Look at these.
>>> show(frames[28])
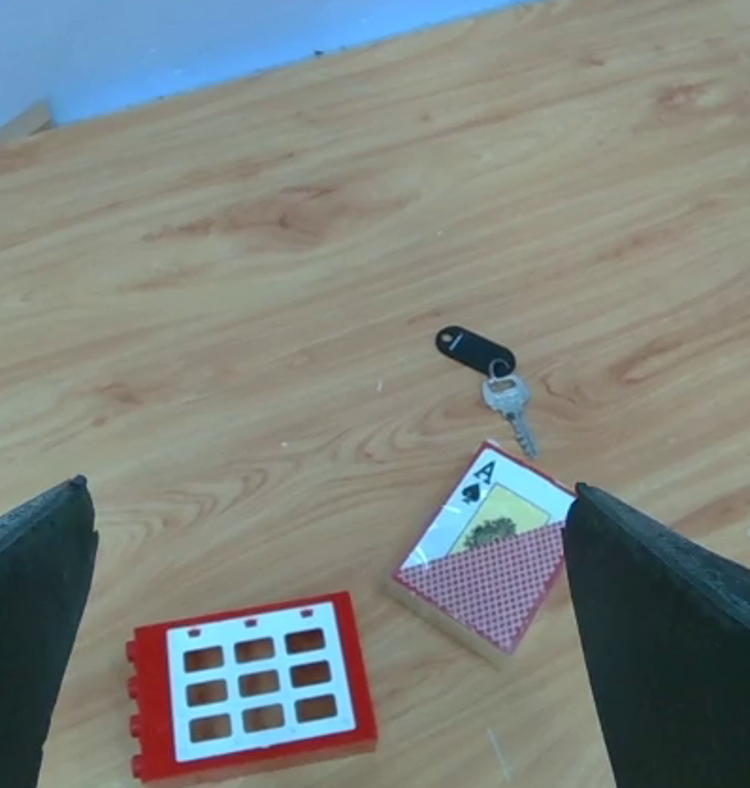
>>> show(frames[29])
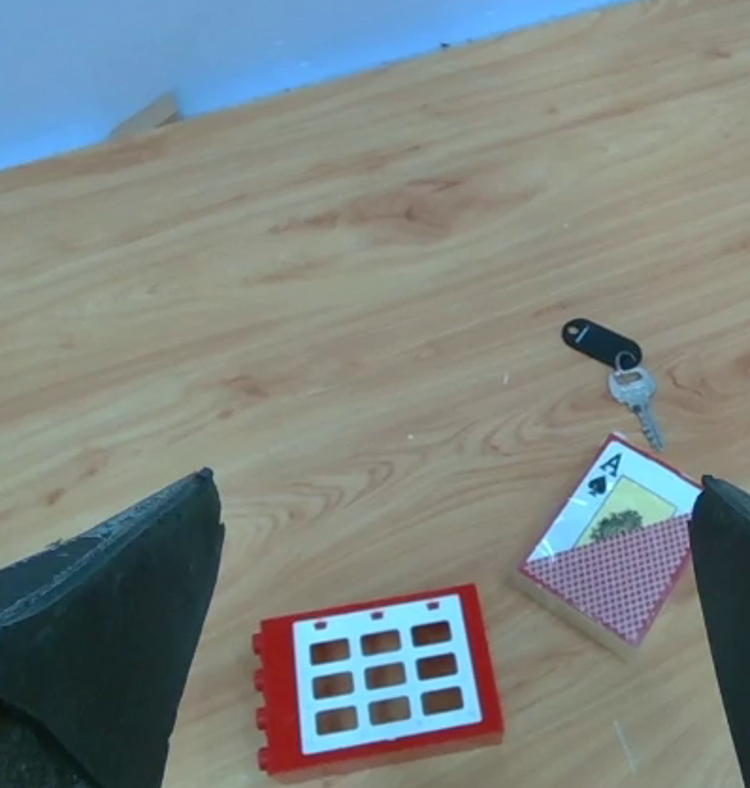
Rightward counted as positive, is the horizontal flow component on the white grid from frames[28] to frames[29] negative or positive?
Positive.
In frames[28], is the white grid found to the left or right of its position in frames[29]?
Left.
